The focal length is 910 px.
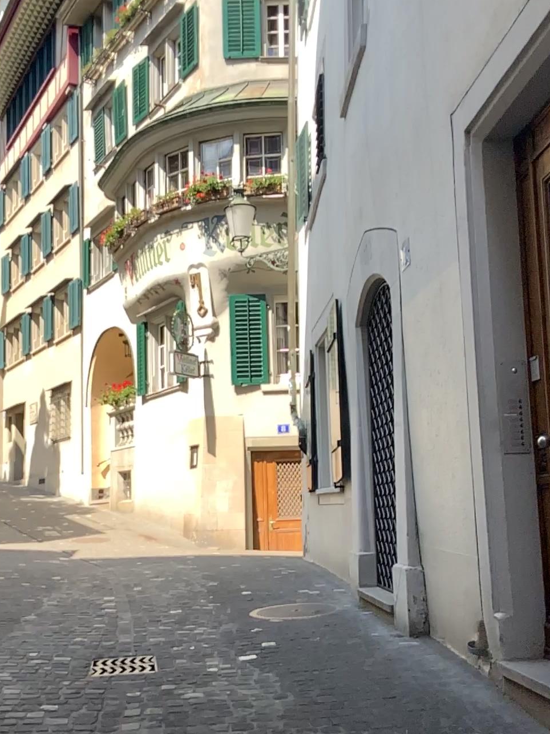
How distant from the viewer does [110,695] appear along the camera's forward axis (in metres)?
4.41

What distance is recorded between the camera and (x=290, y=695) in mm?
4353

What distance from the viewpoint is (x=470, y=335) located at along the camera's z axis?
4635 mm

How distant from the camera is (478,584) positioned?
460cm

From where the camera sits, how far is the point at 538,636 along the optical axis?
4340mm

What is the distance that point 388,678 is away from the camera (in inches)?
179

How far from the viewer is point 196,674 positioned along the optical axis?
15.8 feet

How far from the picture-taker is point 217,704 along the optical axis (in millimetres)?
4253

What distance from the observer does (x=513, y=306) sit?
4.60m
